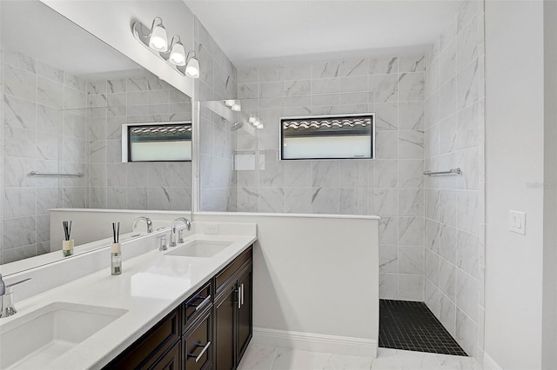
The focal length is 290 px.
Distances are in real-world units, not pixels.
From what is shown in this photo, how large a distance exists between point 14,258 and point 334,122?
257 cm

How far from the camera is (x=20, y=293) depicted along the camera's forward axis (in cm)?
108

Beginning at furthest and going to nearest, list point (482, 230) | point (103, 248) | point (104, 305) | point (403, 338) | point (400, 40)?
point (400, 40) > point (403, 338) > point (482, 230) > point (103, 248) > point (104, 305)

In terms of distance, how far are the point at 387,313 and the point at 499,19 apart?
8.29 feet

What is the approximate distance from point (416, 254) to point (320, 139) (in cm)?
162

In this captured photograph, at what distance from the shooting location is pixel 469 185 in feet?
7.24

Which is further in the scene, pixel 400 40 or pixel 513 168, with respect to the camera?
pixel 400 40

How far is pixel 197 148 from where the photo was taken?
2484 mm

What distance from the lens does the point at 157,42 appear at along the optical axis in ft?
6.33

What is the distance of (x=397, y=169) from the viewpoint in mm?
3191

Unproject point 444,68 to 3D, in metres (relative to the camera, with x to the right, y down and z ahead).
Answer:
(1.49, -1.05, 2.66)

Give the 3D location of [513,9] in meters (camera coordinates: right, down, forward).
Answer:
(1.33, -0.99, 1.67)

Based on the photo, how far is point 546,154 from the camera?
56.5 inches

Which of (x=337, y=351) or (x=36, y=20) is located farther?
(x=337, y=351)

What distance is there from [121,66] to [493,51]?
7.46ft

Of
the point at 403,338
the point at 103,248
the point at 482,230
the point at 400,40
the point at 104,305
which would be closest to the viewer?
the point at 104,305

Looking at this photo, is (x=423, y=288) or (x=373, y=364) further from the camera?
(x=423, y=288)

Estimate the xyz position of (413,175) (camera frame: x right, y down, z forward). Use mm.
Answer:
(1453, -107, 3168)

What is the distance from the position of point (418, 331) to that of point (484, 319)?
68cm

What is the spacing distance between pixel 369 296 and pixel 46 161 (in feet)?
6.70

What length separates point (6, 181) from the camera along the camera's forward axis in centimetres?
106

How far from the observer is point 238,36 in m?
2.82

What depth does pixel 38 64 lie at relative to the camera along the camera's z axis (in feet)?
3.82
